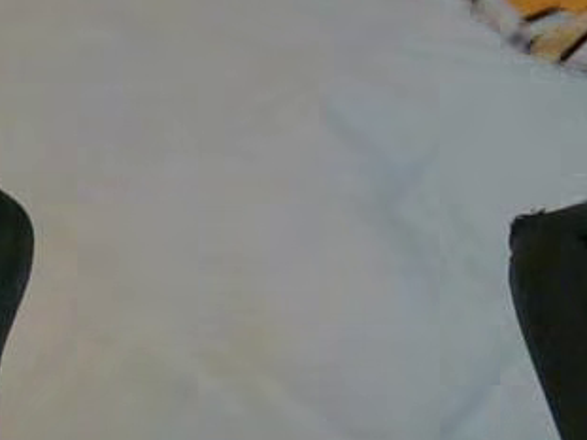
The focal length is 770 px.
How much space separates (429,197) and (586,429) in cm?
33.4

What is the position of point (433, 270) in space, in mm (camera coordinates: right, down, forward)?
(66, 24, 383)

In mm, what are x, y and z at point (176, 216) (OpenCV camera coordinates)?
(-62, -2, 405)

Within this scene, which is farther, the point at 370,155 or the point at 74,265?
the point at 370,155

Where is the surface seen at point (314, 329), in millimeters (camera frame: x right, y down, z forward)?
(8, 50, 359)

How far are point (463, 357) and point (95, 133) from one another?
24.5cm

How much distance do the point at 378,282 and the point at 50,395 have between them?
16.0 centimetres

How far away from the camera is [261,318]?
0.362 metres

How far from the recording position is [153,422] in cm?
32.7

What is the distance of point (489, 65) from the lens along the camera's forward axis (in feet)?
1.642

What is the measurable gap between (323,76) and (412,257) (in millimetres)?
158

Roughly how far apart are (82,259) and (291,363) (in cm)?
11.9

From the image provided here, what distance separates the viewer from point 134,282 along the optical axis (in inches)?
14.69

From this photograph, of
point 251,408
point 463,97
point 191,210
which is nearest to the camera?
point 251,408

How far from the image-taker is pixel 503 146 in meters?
0.446

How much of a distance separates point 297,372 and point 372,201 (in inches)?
4.39

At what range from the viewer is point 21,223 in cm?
10.1

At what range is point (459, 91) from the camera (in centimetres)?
48.2

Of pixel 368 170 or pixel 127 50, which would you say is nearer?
pixel 368 170

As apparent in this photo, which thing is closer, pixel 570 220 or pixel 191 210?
pixel 570 220

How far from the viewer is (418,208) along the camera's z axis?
1.349 ft

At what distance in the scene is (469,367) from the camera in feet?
1.149

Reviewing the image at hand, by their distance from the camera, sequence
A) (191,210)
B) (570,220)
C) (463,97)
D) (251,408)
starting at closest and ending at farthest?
(570,220)
(251,408)
(191,210)
(463,97)
